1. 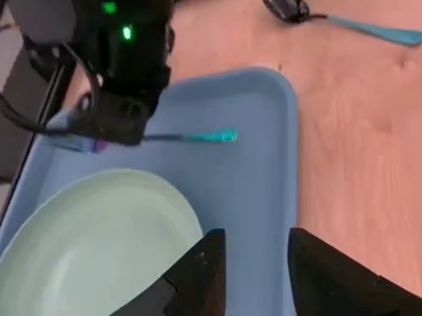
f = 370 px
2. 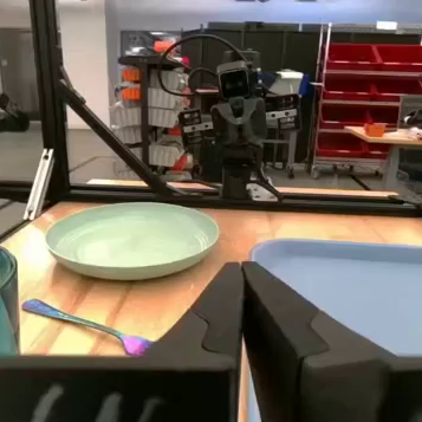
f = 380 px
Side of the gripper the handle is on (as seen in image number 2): left
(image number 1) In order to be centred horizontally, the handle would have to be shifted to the left.
